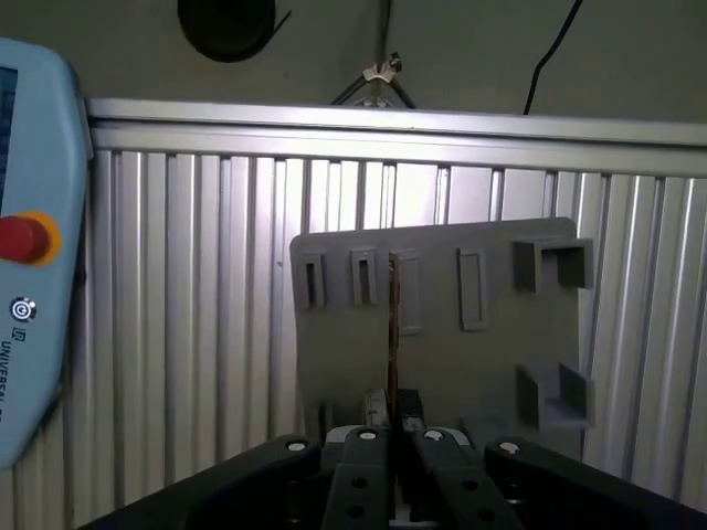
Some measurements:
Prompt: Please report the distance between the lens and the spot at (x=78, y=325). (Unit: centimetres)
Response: 32.5 centimetres

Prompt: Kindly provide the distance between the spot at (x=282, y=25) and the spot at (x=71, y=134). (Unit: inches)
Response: 36.9 inches

